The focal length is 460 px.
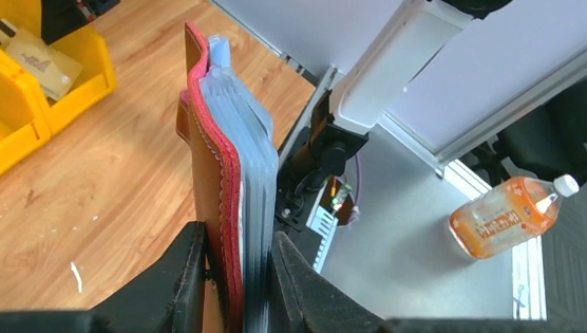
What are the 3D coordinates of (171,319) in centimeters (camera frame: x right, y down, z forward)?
(-2.1, 2.6, 7.5)

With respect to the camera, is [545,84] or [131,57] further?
[545,84]

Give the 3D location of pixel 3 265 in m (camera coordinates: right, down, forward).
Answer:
(-0.283, 0.097, 0.413)

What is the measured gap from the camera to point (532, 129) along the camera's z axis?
2425mm

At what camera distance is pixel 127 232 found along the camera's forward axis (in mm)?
505

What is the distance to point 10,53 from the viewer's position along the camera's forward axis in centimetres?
51.0

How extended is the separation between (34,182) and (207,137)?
1.469 feet

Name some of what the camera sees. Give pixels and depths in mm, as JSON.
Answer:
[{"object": "dark red leather-look card holder", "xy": [208, 185], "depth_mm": 118}]

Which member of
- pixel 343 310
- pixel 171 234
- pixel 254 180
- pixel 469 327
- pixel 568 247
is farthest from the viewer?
pixel 568 247

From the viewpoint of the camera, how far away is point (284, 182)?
683 millimetres

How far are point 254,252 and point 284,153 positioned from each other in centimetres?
61.3

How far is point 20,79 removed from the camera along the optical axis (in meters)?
0.44

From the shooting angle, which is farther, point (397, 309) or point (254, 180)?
point (397, 309)

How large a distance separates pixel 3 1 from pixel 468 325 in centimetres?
64.8

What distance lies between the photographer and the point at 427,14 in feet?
1.52

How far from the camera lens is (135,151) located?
56.7 centimetres

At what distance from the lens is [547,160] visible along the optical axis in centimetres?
231.9

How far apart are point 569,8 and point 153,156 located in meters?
0.66
